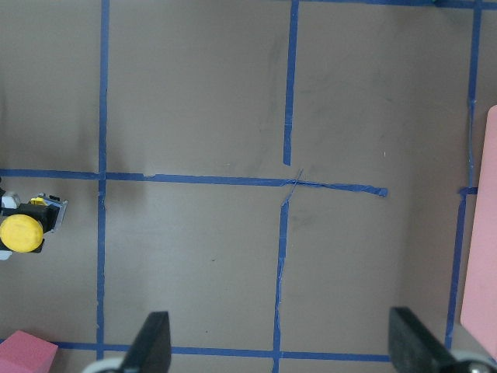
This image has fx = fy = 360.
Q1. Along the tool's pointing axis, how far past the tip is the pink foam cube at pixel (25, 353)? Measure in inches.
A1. That'd be 11 inches.

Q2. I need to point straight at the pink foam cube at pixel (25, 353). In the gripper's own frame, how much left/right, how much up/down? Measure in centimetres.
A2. You'd move 30 centimetres to the left and 18 centimetres down.

